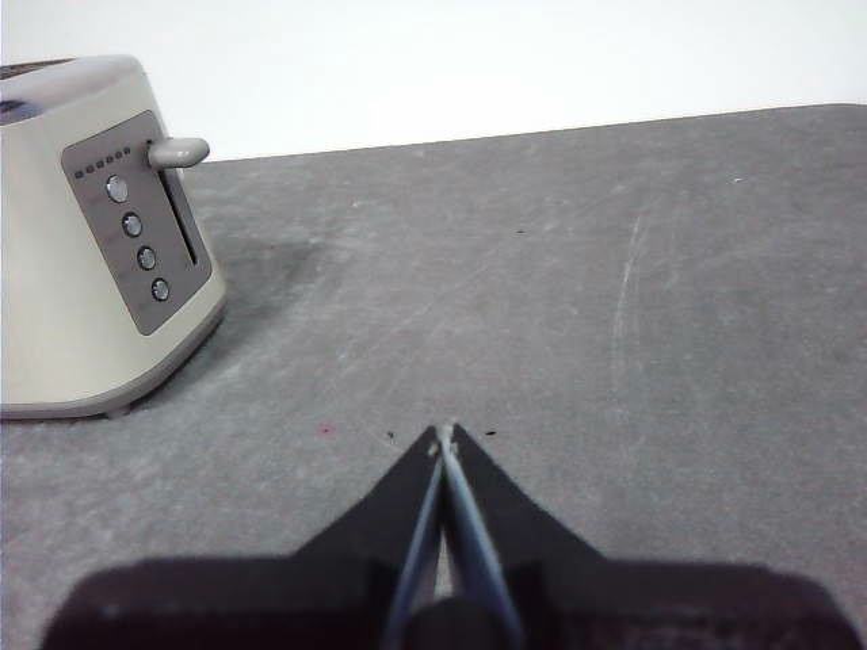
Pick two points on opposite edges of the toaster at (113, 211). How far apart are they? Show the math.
Real span ~ 20.3 cm
Opposite edges: (113, 56), (113, 413)
Apparent span = 413 - 56 = 357 px
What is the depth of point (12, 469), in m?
0.337
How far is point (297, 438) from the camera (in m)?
0.330
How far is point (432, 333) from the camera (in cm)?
39.9
